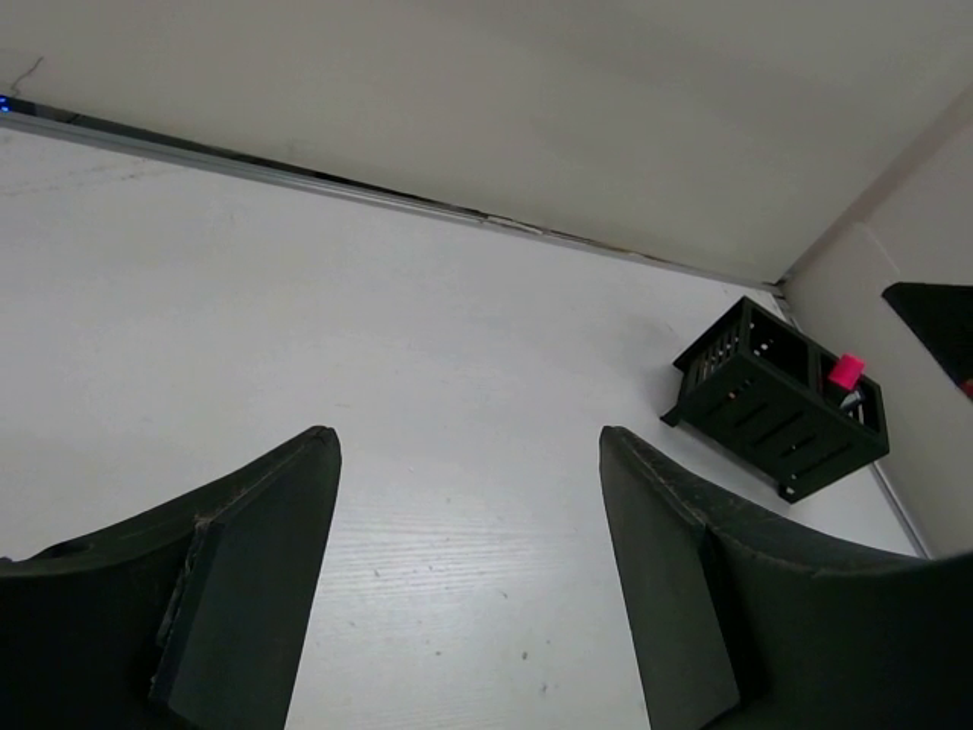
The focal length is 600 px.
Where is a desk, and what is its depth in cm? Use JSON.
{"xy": [441, 350], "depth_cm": 59.6}
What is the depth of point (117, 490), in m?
0.403
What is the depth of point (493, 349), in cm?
62.7
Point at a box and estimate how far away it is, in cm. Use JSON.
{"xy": [776, 403], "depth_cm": 59.5}
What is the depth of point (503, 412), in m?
0.583
